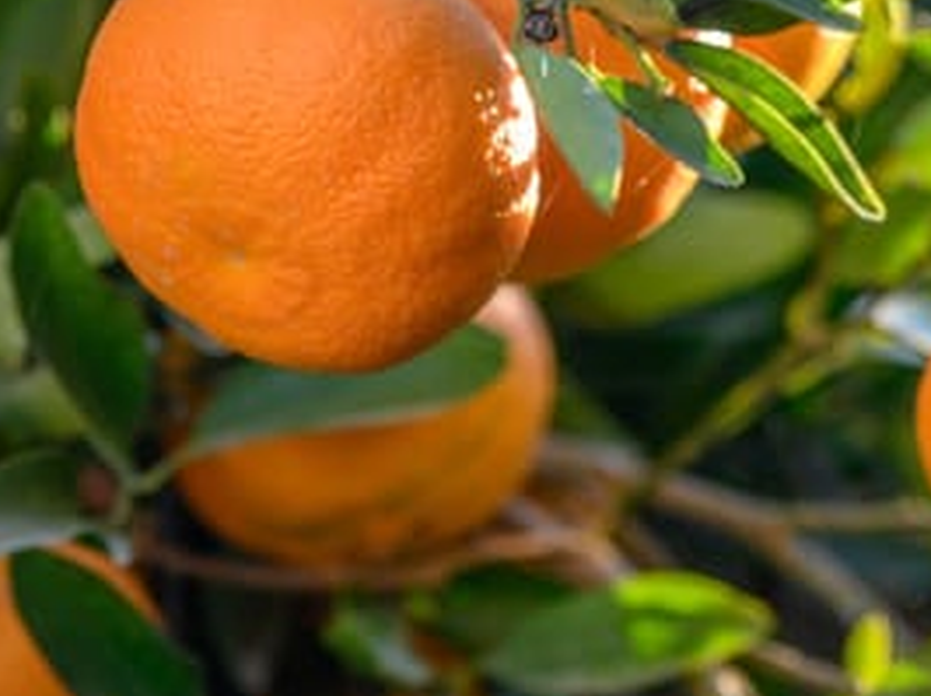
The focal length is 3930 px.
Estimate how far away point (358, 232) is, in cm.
58.1
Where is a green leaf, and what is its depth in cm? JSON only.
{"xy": [341, 393], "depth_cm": 72.3}
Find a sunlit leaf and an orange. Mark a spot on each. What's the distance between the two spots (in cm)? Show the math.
Sunlit leaf: pixel (628, 634), depth ≈ 78.5 cm
Orange: pixel (306, 145), depth ≈ 57.7 cm
Gap in the image plane ≈ 11.0 cm
Depth gap = 78.5 - 57.7 = 20.8 cm
Distance = √(gap in the image plane² + depth gap²) = √(11.0² + 20.8²) = 23.5 cm
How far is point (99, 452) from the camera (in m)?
0.721
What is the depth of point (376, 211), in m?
0.580
